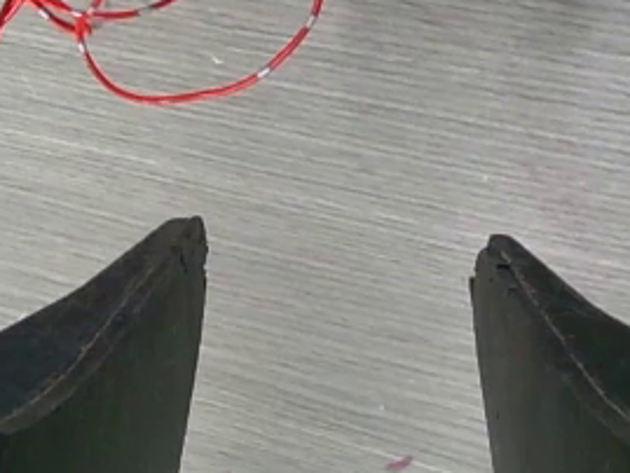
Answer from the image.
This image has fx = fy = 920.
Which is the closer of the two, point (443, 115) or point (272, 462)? point (443, 115)
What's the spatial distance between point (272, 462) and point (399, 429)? Roughly 0.048 m.
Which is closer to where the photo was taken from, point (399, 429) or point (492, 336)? Closer: point (492, 336)
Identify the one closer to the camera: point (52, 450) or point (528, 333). Pretty sure it's point (52, 450).
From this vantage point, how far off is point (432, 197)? I'd estimate 0.222 m.
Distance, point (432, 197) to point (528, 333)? About 0.121 m apart.
